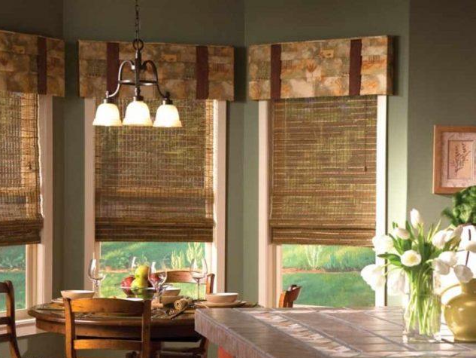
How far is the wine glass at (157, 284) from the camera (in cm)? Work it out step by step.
Endpoints: (155, 263), (153, 298)
True size: about 18.7 cm
Apparent size = sqrt((155 - 153)^2 + (298 - 263)^2) = 35 px
Focal length: about 920 px
Depth = focal length * true size / apparent size = 920 * 18.7 / 35 = 491.5 cm
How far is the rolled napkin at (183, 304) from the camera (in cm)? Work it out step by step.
Endpoints: (173, 305), (192, 301)
True size: about 9.7 cm
Apparent size = sqrt((192 - 173)^2 + (305 - 301)^2) = 19 px
Depth = focal length * true size / apparent size = 920 * 9.7 / 19 = 469.7 cm
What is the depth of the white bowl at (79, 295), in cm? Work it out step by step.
Endpoints: (61, 294), (94, 294)
True size: about 18.4 cm
Apparent size = 94 - 61 = 33 px
Depth = focal length * true size / apparent size = 920 * 18.4 / 33 = 513.0 cm
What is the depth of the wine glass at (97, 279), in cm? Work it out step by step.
Endpoints: (90, 261), (100, 294)
True size: about 19.5 cm
Apparent size = sqrt((100 - 90)^2 + (294 - 261)^2) = 34 px
Depth = focal length * true size / apparent size = 920 * 19.5 / 34 = 527.6 cm
